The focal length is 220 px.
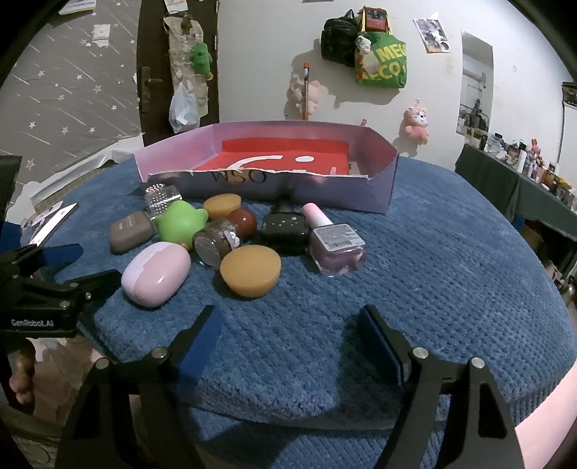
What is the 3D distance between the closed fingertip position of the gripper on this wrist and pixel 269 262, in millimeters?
33

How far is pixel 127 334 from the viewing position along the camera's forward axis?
0.337ft

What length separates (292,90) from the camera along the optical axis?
1179 millimetres

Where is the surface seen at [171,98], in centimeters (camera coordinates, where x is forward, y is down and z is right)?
(88.8, -84.9, -65.5)

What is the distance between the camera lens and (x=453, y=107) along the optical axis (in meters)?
0.950

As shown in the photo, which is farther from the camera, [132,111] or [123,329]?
[132,111]

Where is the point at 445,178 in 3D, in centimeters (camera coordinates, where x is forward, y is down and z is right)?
(35.6, -14.9, 32.2)

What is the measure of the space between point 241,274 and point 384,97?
5.050 ft

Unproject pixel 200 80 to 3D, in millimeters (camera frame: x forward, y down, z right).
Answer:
(1002, -1071, -559)

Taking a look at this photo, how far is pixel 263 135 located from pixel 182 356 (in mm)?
413

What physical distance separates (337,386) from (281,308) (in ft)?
0.182

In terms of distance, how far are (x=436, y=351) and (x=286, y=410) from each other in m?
0.088

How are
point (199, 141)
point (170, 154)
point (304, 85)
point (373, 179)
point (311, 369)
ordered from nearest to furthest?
point (311, 369)
point (373, 179)
point (170, 154)
point (199, 141)
point (304, 85)

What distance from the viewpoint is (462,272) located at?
0.143m

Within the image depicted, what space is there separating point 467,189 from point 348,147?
25.9 centimetres

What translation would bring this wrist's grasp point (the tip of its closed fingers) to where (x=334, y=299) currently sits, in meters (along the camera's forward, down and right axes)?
(0.001, -0.006, 0.027)

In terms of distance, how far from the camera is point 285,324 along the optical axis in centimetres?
11.8

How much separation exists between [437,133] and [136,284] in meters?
1.713

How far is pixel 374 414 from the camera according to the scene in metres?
0.075

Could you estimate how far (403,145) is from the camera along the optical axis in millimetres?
1254

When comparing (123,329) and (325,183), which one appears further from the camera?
(325,183)

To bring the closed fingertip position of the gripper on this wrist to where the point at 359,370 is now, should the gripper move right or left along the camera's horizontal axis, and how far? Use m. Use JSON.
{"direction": "right", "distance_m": 0.034}

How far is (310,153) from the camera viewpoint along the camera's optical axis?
0.381 metres

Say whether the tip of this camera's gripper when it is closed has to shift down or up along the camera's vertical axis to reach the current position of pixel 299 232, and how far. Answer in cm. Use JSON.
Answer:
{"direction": "up", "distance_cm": 4.9}

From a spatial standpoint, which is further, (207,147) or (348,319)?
(207,147)

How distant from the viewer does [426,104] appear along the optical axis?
101.3 cm

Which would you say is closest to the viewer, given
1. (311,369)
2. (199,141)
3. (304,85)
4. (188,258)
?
(311,369)
